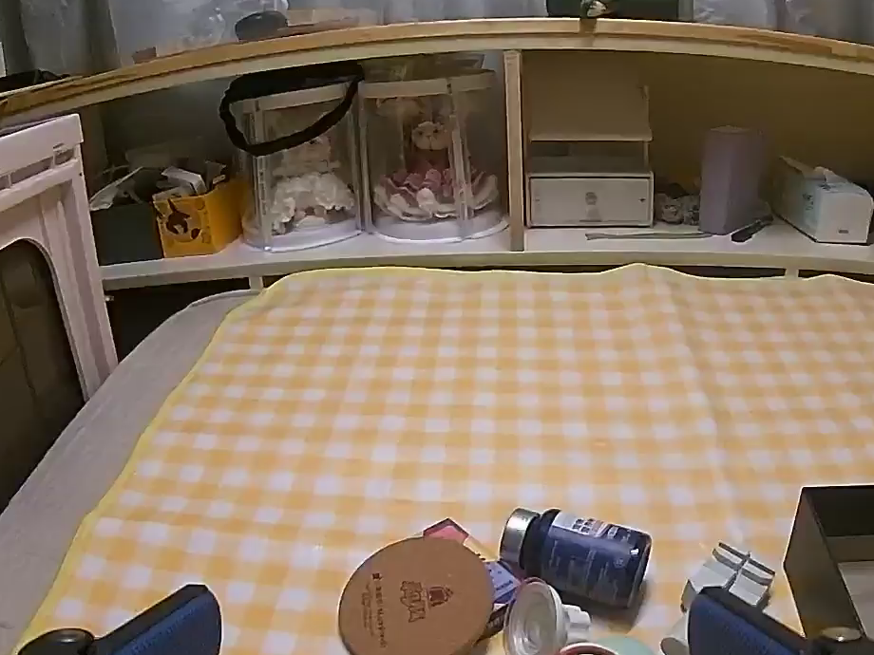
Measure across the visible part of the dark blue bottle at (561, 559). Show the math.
Real size ≈ 9.5 cm
Opposite edges: (500, 545), (644, 578)
Size in pixels = sqrt((644 - 500)^2 + (578 - 545)^2) = 148 px
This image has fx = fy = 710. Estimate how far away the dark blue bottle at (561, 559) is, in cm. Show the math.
Distance = focal length * real size / size in pixels = 710 * 9.5 / 148 = 45.6 cm
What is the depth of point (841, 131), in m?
0.92
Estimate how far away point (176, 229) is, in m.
0.91
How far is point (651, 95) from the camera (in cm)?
92.1
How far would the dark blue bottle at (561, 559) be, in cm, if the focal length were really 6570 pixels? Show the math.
Distance = focal length * real size / size in pixels = 6570 * 9.5 / 148 = 421.7 cm
